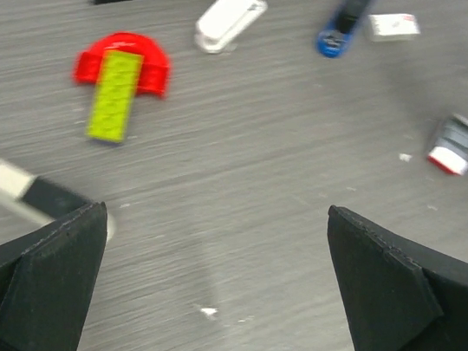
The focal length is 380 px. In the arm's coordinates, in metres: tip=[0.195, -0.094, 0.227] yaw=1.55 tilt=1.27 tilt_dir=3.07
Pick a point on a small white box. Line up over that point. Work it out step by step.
Small white box: pixel (394, 28)
Spot straight below the gripper: (179, 272)
Offset right in the image ≈ 0.254 m
Offset up in the image ≈ 0.300 m
Image right, in the arm's axes = (cos(yaw), sin(yaw)) = (cos(1.55), sin(1.55)) = (0.021, 1.000)
Image up, in the arm's axes = (-sin(yaw), cos(yaw)) = (-1.000, 0.021)
Move = offset right * image right + offset up * image up = 0.254 * (0.021, 1.000) + 0.300 * (-1.000, 0.021) = (-0.295, 0.260) m
Goal = tip + move = (0.195, -0.094) + (-0.295, 0.260) = (-0.100, 0.166) m
Distance to move = sqrt((-0.295)^2 + 0.260^2) = 0.393 m
Lined up to begin with (within 0.02 m)? 0.393 >= 0.02, so no
